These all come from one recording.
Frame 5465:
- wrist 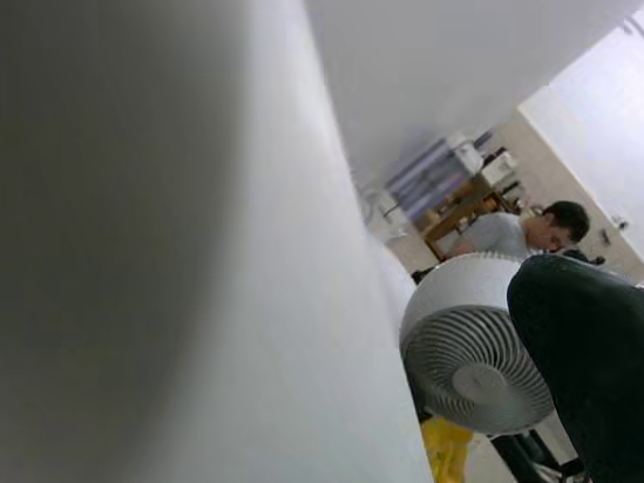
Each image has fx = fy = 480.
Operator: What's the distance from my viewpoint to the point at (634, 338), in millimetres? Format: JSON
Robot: {"estimate_mm": 68}
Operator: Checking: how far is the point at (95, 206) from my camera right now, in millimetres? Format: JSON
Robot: {"estimate_mm": 106}
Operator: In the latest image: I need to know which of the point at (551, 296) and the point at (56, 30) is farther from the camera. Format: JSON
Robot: {"estimate": "point at (56, 30)"}
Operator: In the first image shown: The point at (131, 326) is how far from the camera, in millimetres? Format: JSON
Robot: {"estimate_mm": 110}
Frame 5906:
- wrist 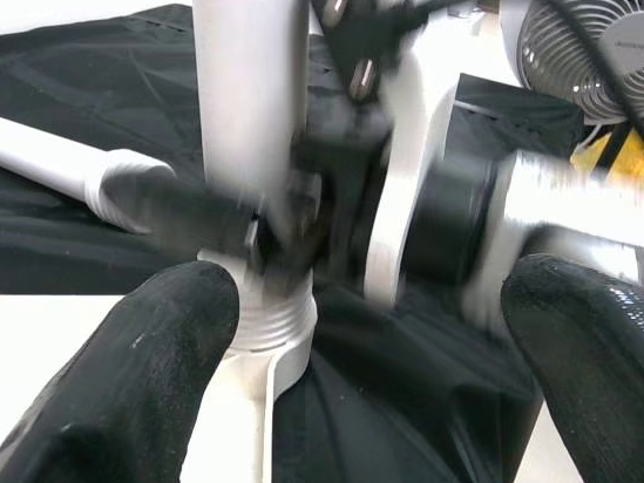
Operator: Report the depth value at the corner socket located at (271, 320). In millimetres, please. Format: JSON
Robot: {"estimate_mm": 182}
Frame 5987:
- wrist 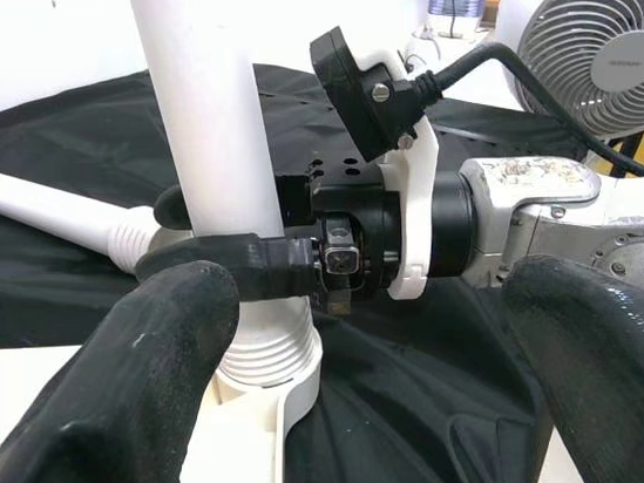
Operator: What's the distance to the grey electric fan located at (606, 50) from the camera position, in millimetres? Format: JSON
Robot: {"estimate_mm": 412}
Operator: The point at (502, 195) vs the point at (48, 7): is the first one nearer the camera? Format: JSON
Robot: {"estimate": true}
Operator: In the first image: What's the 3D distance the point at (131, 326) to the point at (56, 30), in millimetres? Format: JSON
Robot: {"estimate_mm": 70}
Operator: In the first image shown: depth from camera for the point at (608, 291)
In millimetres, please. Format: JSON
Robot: {"estimate_mm": 76}
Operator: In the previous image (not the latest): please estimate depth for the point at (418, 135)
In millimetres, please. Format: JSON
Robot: {"estimate_mm": 131}
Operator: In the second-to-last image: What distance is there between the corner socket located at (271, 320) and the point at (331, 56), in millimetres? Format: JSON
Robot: {"estimate_mm": 97}
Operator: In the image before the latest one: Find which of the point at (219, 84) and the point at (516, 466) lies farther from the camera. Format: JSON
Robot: {"estimate": "point at (516, 466)"}
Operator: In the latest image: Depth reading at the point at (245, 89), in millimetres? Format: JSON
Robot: {"estimate_mm": 166}
